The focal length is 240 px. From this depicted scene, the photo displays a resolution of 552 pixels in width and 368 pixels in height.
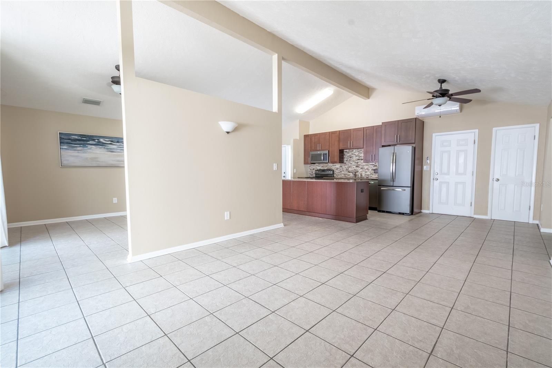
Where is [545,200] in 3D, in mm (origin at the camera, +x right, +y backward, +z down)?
(4879, -4434, 297)

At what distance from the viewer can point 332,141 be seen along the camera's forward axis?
763cm

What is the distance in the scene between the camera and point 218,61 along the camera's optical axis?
4309mm

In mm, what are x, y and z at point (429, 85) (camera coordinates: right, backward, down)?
(3131, -4984, -1999)

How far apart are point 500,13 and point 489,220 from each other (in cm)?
464

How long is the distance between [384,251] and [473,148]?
410cm

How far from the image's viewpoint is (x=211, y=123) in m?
3.54

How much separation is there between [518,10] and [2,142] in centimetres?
791

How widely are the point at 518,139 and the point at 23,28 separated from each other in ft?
27.4

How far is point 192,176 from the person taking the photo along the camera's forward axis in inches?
133

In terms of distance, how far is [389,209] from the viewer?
6.23 m

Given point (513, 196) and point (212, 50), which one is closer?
point (212, 50)

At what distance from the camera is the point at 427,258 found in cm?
303

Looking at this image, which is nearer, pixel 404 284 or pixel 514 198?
pixel 404 284

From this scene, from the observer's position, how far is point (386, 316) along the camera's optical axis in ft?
5.96

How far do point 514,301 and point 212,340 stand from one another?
2442mm

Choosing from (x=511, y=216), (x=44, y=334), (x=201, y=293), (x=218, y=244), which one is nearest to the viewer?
(x=44, y=334)

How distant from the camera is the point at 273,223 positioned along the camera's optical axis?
457cm

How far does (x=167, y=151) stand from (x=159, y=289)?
1674 millimetres

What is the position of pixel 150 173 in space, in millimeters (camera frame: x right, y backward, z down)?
(-1541, -2998, -129)

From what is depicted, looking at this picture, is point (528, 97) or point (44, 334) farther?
point (528, 97)

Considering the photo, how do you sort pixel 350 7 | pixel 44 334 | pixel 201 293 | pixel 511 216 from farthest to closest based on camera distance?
pixel 511 216 > pixel 350 7 > pixel 201 293 > pixel 44 334

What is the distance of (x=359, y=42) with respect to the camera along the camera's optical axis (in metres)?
3.61
